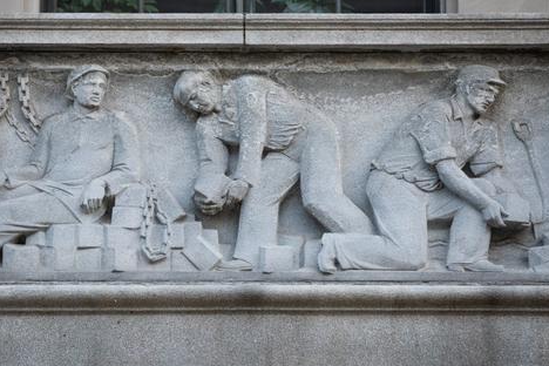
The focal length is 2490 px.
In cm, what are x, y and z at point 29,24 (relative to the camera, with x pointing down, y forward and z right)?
(-90, 1399, -138)

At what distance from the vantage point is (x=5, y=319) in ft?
43.9

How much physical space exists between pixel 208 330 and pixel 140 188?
983 millimetres

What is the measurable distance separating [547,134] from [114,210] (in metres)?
2.52

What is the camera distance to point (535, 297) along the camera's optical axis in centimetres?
1338

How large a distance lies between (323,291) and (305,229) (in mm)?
720

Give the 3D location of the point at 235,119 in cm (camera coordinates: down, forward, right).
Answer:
(-36, 1402, -22)

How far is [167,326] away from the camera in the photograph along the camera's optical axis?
527 inches

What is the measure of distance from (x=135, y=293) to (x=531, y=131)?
253cm

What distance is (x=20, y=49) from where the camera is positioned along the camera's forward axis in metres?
14.2

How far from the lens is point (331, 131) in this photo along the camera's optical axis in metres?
14.1

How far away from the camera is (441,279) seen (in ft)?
44.7

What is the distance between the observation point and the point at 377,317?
1341cm

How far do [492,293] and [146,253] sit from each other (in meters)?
1.91

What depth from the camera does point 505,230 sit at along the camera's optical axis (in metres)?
13.9

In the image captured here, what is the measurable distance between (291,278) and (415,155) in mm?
1069

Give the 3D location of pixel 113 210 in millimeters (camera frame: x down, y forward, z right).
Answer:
(153, 13807, -897)

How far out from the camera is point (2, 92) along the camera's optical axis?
14.2 meters
